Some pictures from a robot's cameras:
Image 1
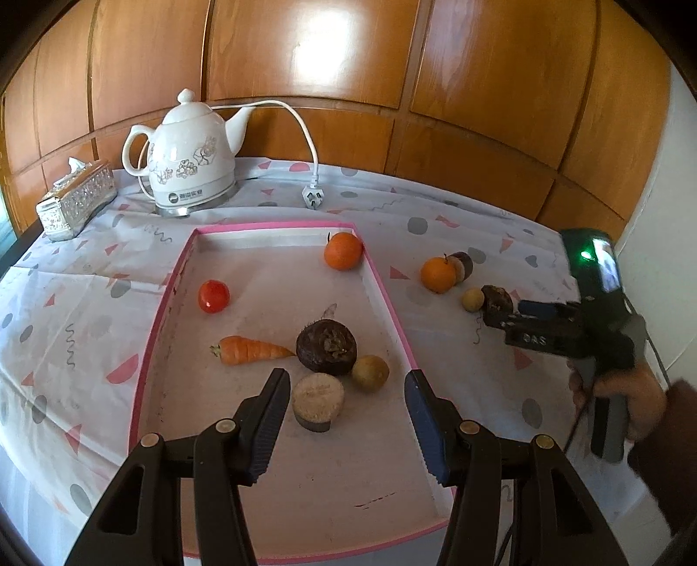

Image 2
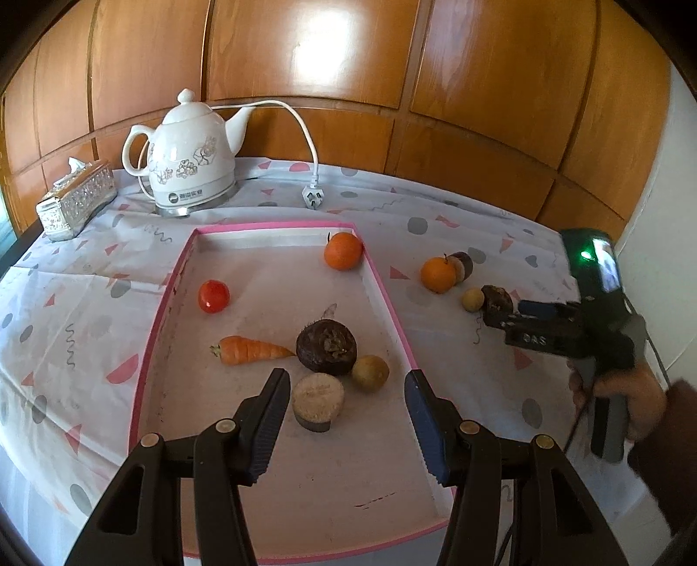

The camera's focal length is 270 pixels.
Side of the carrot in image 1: left.
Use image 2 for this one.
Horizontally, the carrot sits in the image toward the left.
